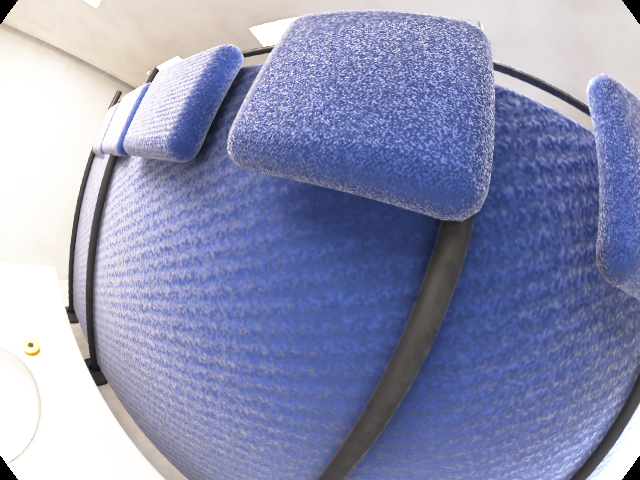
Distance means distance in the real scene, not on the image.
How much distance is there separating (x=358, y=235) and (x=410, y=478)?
748 mm

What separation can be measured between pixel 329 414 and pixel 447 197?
1.913 ft

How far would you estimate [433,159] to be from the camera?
289 millimetres

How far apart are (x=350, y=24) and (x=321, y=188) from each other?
41.4 centimetres

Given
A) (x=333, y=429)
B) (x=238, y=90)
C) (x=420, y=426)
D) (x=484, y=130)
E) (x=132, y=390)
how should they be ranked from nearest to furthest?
(x=484, y=130)
(x=420, y=426)
(x=333, y=429)
(x=238, y=90)
(x=132, y=390)

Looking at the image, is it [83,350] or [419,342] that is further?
[83,350]

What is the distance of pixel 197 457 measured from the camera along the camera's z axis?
0.67 m

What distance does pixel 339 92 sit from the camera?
0.35 metres

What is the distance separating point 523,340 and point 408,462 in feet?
1.48

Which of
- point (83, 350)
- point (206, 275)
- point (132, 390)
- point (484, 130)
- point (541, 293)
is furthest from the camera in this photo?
point (83, 350)

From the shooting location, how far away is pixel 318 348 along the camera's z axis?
52.6 centimetres

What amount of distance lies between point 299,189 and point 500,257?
0.51 meters

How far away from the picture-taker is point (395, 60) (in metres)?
0.32

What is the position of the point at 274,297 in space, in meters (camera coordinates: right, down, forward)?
(-0.117, 0.148, 0.578)

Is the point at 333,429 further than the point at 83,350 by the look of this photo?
No

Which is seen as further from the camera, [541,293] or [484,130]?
[541,293]

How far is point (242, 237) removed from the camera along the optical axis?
630 millimetres

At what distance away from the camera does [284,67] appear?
15.73 inches

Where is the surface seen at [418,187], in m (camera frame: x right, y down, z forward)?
(0.143, -0.076, 0.312)

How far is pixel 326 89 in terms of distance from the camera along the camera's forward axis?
35.8 cm

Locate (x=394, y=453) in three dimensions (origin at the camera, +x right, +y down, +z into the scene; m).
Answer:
(0.203, 0.582, 0.420)

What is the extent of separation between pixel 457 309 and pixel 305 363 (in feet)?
1.27

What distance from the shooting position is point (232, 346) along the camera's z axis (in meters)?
0.61
